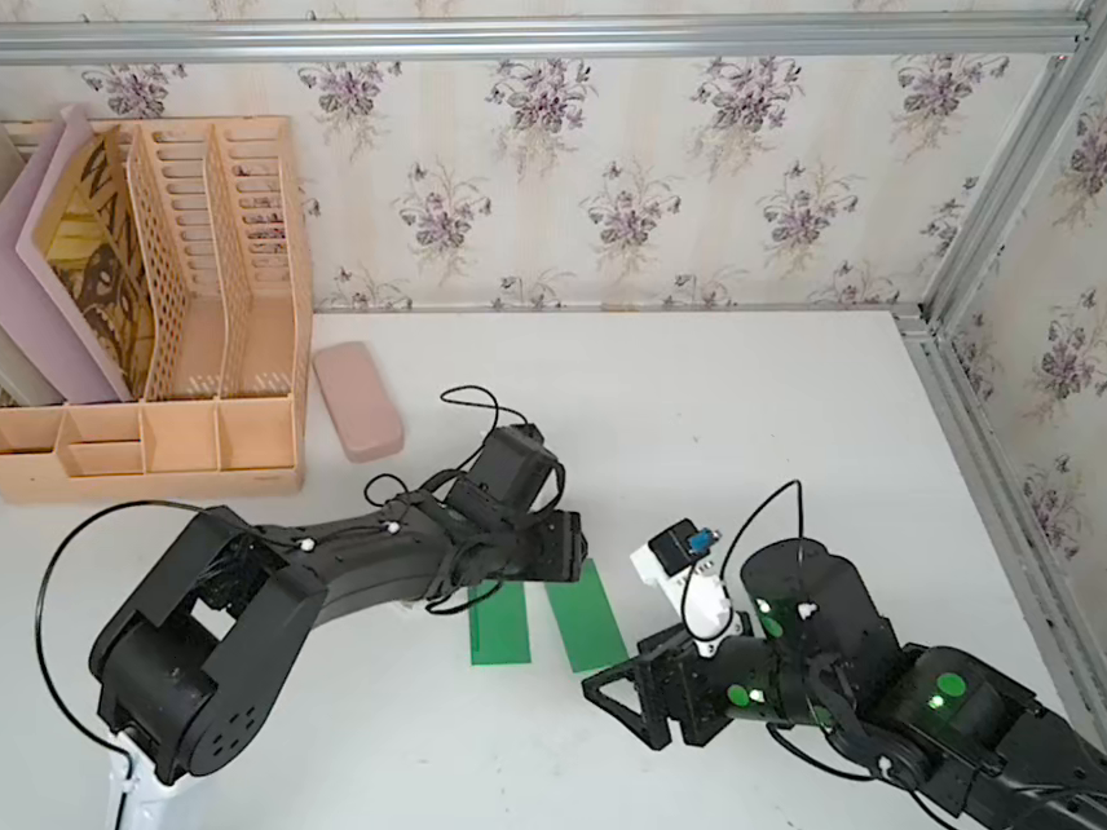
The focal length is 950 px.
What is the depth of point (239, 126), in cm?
105.2
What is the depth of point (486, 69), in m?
1.035
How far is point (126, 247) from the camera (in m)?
1.067
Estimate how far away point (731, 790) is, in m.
0.856
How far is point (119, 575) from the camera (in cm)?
54.9
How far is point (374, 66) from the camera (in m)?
1.033
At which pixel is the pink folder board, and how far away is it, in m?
(7, 250), 0.869 m
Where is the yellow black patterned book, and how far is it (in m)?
(91, 237), 1.000 m
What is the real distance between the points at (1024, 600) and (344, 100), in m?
0.905
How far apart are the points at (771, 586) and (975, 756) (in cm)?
13.9
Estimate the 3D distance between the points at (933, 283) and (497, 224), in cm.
58.9
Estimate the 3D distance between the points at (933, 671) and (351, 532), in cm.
36.7
